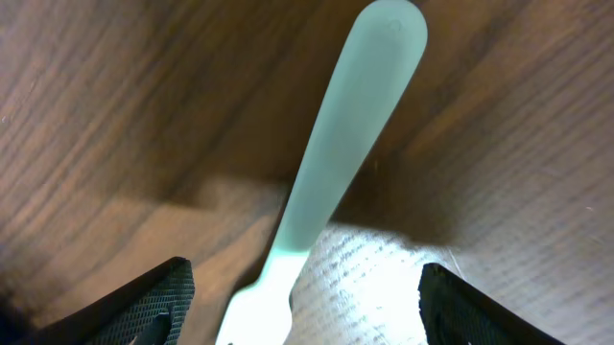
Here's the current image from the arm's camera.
Q: My fingers vs the white spoon at [382, 51]: how far apart, left to right (inches)?
A: 0.9 inches to the right
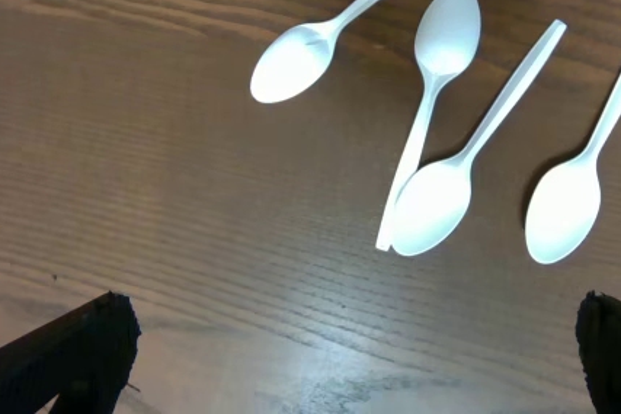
Q: My fingers vs the white spoon at [432, 202]: how far apart, left to right (inches)?
A: 1.9 inches to the right
